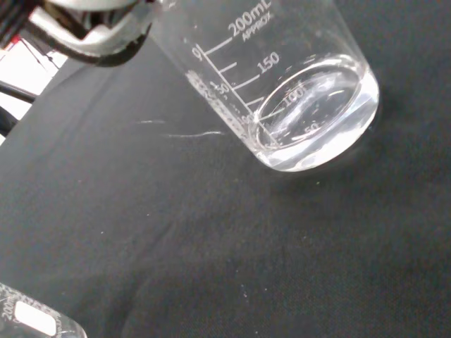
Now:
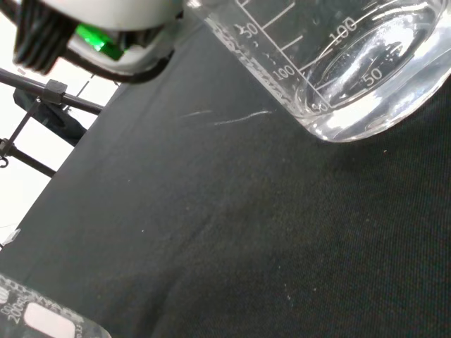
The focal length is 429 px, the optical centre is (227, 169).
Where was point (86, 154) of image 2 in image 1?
[22, 148]
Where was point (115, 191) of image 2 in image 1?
[64, 190]
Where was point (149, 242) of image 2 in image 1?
[111, 244]
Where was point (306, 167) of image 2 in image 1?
[256, 189]
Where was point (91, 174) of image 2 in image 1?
[33, 169]
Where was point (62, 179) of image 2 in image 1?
out of view
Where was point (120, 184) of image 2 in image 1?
[70, 184]
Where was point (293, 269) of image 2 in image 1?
[248, 273]
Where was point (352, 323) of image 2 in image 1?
[294, 315]
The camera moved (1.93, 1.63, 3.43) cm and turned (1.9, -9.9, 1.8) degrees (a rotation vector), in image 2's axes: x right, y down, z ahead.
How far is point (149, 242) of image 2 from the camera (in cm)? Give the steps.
Same point in image 1: (111, 244)
Lens distortion: small
Corrected for the turn = (111, 244) rotated by (-1.9, 9.9, -1.8) degrees = (190, 259)
Shift in x = 190 − 149 = 41 px
Pixels from centre = 190 − 227 = -37 px
Depth = (focal length × move right − pixels from centre × move ahead) ÷ shift = (429 × 1.93 − (-37) × 3.43) ÷ 41 = (827.97 − (-126.91)) ÷ 41 = 954.88 ÷ 41 = 23.3 cm
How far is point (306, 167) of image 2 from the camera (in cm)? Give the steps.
Same point in image 1: (256, 189)
Lens distortion: small
Corrected for the turn = (256, 189) rotated by (-1.9, 9.9, -1.8) degrees = (333, 202)
Shift in y = 202 − 167 = 35 px
Pixels from centre = 202 − 169 = 33 px
Depth = (focal length × move down − pixels from centre × move ahead) ÷ shift = (429 × 1.63 − 33 × 3.43) ÷ 35 = (699.27 − 113.19) ÷ 35 = 586.08 ÷ 35 = 16.7 cm
